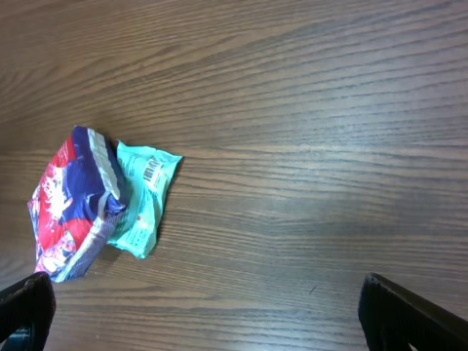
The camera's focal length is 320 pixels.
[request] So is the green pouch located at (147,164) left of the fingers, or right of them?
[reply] Left, no doubt.
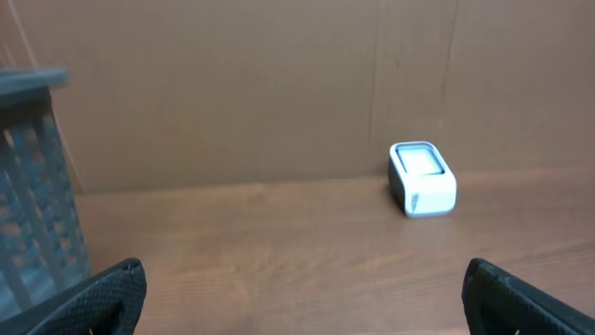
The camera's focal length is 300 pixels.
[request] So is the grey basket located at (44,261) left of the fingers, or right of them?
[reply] Left, no doubt.
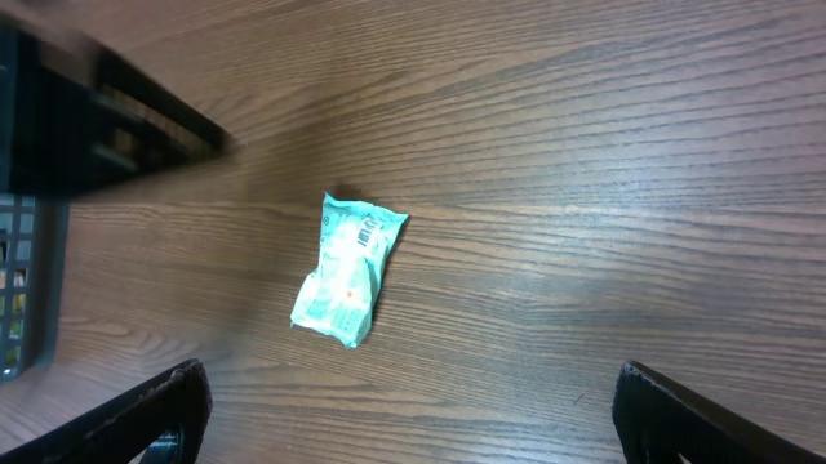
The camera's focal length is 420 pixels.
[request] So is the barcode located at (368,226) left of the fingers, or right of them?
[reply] Left, no doubt.
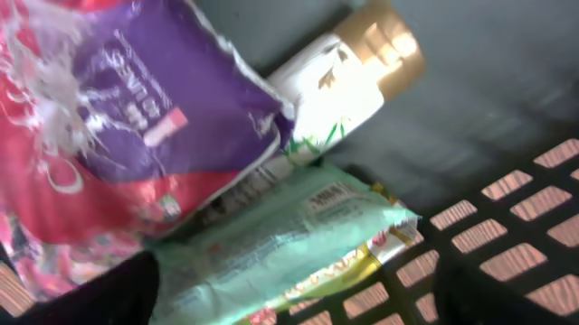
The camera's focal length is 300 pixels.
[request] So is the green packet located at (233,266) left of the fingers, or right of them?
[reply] Left, no doubt.
